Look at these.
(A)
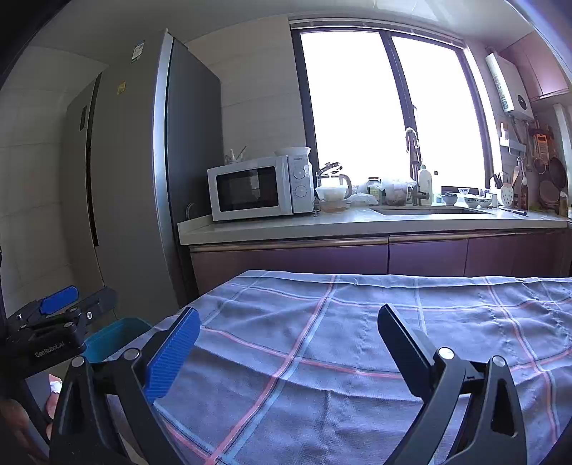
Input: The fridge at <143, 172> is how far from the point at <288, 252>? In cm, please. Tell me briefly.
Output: My estimate is 60.6 cm.
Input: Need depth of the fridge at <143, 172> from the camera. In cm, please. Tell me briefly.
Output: The depth is 63.7 cm.
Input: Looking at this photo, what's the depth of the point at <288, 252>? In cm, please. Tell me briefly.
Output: Roughly 72.5 cm from the viewpoint.
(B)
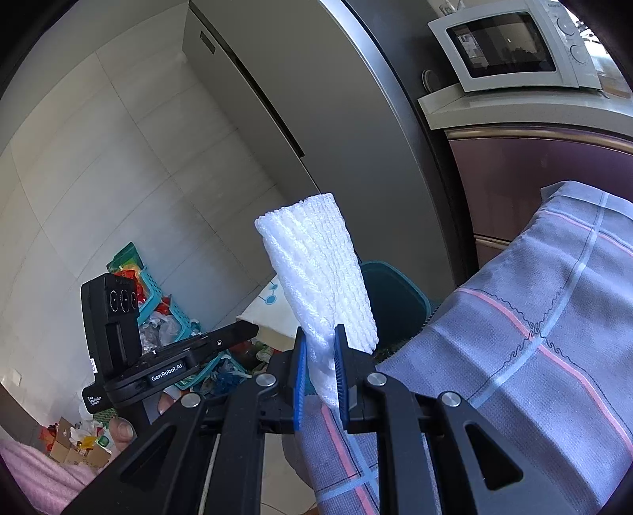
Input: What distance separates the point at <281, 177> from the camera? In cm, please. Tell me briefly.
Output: Looks like 115.4 cm.
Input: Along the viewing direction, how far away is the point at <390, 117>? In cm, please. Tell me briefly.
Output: 45.0 cm.
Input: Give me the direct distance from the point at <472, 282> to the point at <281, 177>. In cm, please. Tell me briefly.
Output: They're about 113.0 cm apart.
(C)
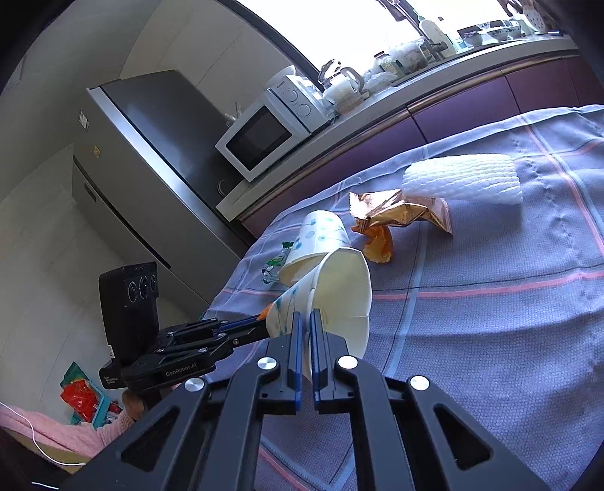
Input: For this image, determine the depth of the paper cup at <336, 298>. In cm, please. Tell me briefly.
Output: Estimated at 15.1 cm.
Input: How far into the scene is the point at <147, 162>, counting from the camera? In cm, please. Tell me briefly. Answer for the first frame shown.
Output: It's 62.6 cm away.
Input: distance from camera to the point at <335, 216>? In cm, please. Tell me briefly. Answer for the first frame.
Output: Roughly 81.1 cm from the viewpoint.
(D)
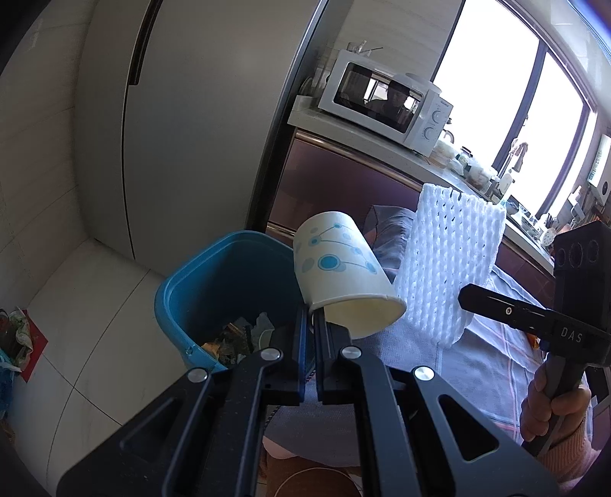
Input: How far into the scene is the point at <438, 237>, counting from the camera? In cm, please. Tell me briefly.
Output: Approximately 16.2 cm.
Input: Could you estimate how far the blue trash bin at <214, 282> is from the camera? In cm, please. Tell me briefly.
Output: 32.5 cm.
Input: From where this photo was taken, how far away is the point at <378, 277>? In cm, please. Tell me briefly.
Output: Around 13.0 cm.
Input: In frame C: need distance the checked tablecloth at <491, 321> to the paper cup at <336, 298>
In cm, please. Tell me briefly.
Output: My estimate is 10.4 cm.
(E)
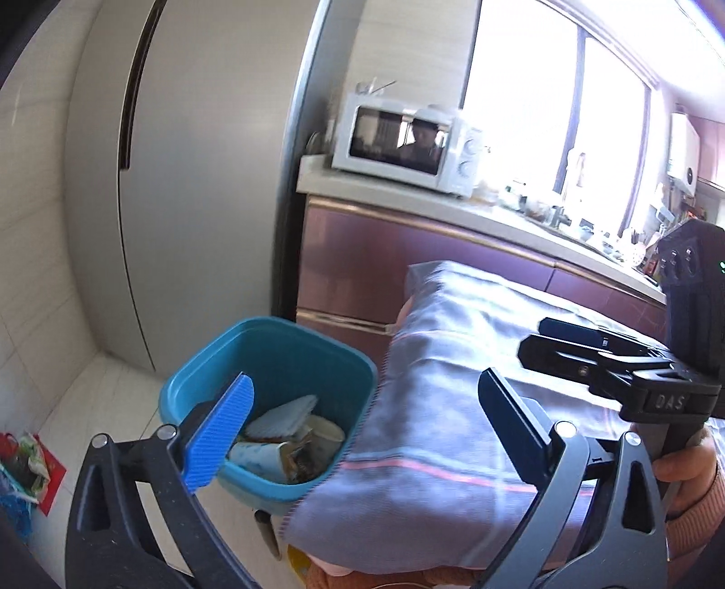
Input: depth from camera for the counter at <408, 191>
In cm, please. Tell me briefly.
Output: It's about 69.7 cm away.
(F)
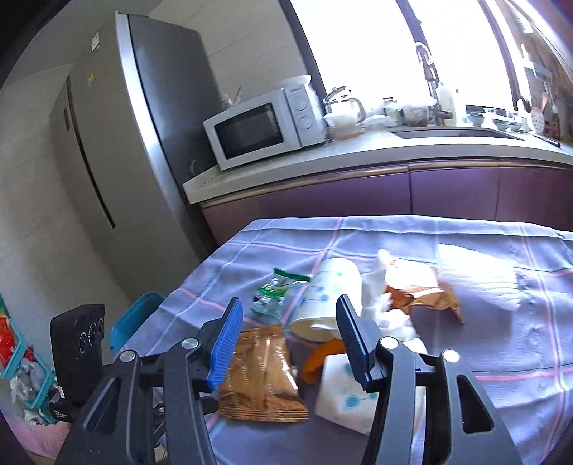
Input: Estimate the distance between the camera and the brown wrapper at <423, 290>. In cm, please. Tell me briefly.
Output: I'd say 17.7 cm.
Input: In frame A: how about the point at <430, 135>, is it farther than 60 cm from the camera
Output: Yes
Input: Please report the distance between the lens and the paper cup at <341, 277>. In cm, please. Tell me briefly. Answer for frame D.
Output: The paper cup at <341, 277> sits about 12.6 cm away.
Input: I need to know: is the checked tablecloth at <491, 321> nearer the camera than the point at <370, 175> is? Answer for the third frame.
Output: Yes
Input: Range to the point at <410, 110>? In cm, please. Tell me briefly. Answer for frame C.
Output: The camera is 46.0 cm from the point at <410, 110>.
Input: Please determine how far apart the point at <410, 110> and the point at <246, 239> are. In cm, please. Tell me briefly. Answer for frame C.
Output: Straight line: 76.8 cm.
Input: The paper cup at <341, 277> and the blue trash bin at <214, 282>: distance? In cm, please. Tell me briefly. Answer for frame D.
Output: 25.5 cm
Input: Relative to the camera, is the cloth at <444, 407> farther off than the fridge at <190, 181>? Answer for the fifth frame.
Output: No
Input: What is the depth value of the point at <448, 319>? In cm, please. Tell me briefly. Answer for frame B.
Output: 17.6 cm.
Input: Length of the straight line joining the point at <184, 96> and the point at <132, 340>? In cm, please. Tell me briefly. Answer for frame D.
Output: Close to 87.4 cm.
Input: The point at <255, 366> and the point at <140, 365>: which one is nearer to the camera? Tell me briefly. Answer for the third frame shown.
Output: I'd say the point at <255, 366>.
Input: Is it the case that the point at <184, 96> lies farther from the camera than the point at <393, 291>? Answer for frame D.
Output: Yes
